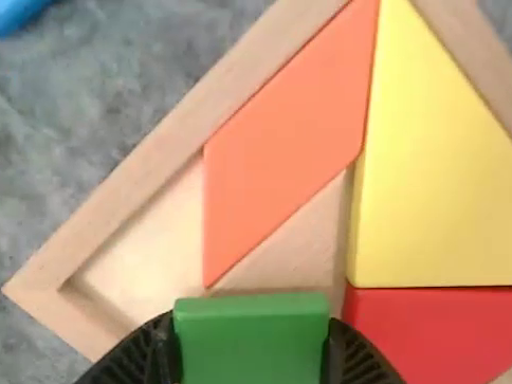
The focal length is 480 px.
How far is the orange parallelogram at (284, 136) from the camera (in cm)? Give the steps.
True span ≈ 2.6 cm
Opposite edges: (249, 100), (329, 182)
Apparent span = √((329 - 249)² + (182 - 100)²) = 115 px
Distance from the camera = focal length × true span / apparent span = 480 × 2.6 / 115 = 10.9 cm
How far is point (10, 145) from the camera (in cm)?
11.3
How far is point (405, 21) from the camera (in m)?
0.100
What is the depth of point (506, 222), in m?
0.117
